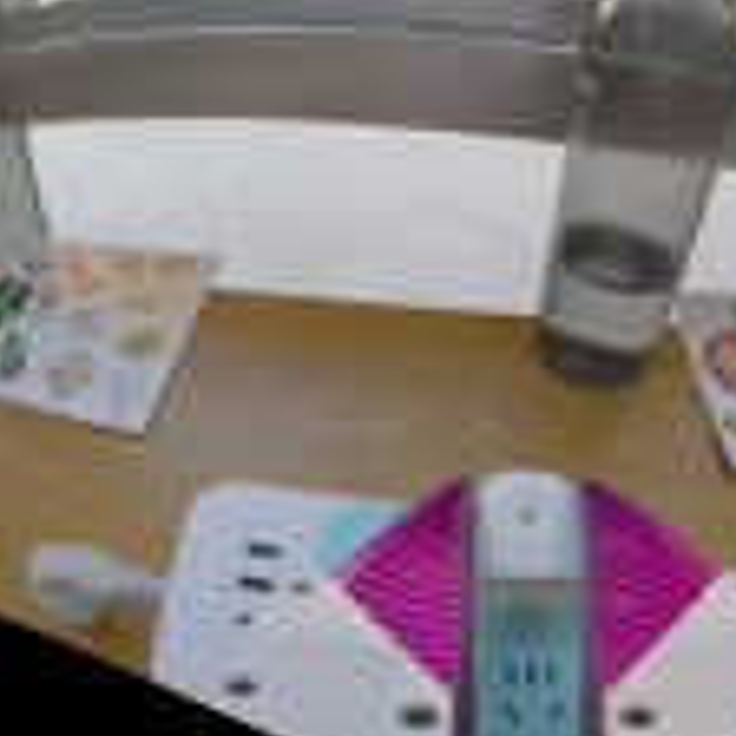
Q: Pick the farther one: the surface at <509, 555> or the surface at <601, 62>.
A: the surface at <601, 62>
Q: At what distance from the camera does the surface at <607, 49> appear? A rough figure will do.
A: 179 millimeters
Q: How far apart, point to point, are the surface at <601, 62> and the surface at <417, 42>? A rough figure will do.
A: 136 millimeters
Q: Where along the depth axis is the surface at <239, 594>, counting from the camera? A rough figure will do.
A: 186 millimeters
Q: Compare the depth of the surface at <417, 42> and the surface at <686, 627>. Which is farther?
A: the surface at <417, 42>
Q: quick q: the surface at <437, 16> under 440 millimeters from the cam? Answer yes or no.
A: yes
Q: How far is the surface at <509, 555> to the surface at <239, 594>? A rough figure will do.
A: 100 millimeters
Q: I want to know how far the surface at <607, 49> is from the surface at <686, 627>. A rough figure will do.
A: 197 millimeters
